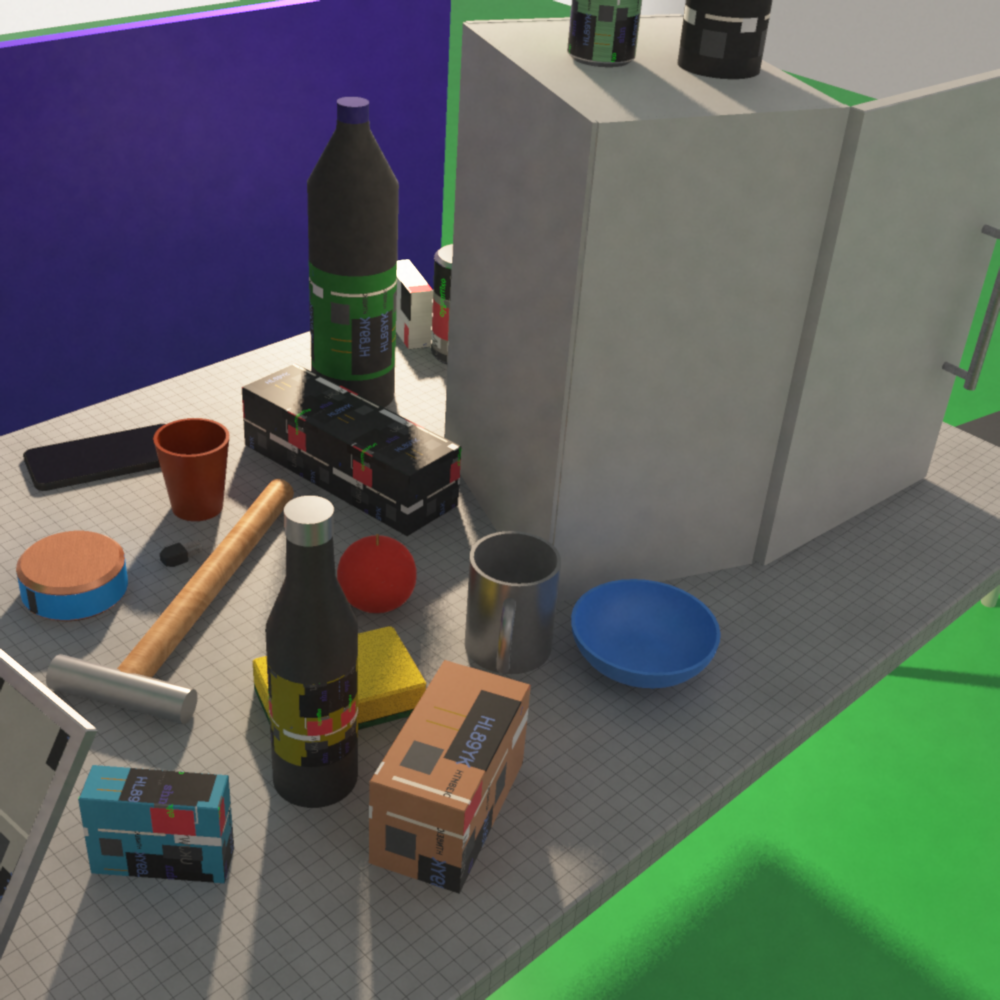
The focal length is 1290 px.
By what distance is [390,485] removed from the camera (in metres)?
1.15

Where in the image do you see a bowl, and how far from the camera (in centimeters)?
(644, 632), 106.7 centimeters

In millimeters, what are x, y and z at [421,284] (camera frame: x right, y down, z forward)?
(-88, -241, 1441)

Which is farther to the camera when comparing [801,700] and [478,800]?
[801,700]

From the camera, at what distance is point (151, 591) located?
3.533 ft

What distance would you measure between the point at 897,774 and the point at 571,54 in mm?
1515

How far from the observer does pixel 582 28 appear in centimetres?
96.5

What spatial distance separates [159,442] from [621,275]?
45.4 cm

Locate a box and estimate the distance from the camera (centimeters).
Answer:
[448, 776], 82.0 centimeters

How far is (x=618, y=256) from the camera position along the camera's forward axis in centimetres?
92.9

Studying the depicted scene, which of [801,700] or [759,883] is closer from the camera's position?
[801,700]

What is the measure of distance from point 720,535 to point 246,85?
2.807 ft

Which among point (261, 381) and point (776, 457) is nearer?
point (776, 457)

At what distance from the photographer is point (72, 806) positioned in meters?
0.88

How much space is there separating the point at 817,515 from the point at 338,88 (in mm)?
887

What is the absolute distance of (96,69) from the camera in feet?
4.67

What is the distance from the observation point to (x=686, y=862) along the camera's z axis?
1.94 meters

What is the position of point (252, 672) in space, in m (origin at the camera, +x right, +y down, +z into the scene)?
(-0.193, 0.134, 1.003)

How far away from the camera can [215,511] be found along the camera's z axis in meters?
1.17
